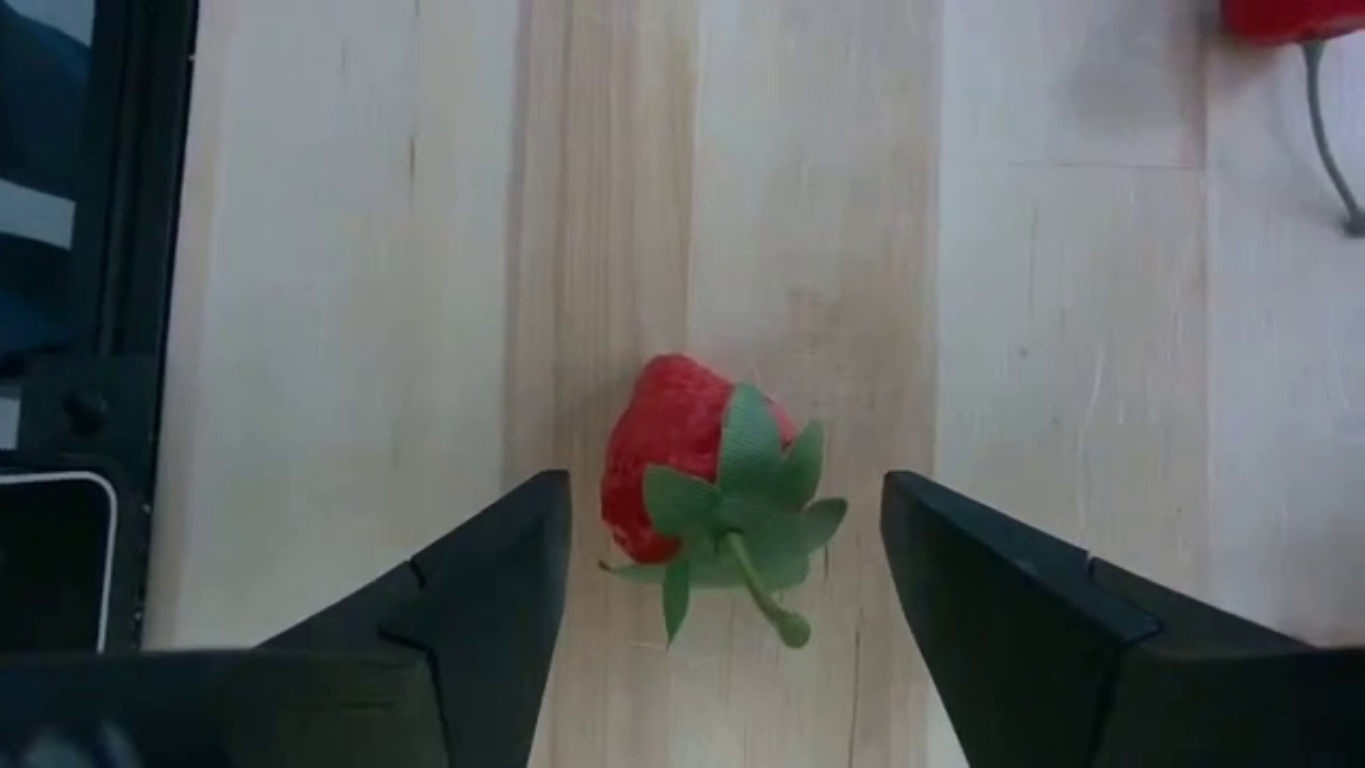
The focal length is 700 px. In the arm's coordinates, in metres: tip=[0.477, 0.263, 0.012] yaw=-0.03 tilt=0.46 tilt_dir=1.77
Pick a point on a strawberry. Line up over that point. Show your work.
Strawberry: pixel (713, 466)
Spot straight below the gripper: (748, 502)
Offset right in the picture: about -0.004 m
Offset up in the picture: about 0.007 m
Picture right, in the arm's axes = (cos(yaw), sin(yaw)) = (cos(-0.03), sin(-0.03)) = (1.000, -0.030)
Picture up, in the arm's axes = (-sin(yaw), cos(yaw)) = (0.030, 1.000)
Move = offset right * picture right + offset up * picture up = -0.004 * (1.000, -0.030) + 0.007 * (0.030, 1.000) = (-0.004, 0.007) m
New position = tip + move = (0.477, 0.263) + (-0.004, 0.007) = (0.473, 0.270) m
Distance to move = sqrt((-0.004)^2 + 0.007^2) = 0.008 m
Lined up before moving (within 0.02 m)? 0.008 < 0.02, so yes
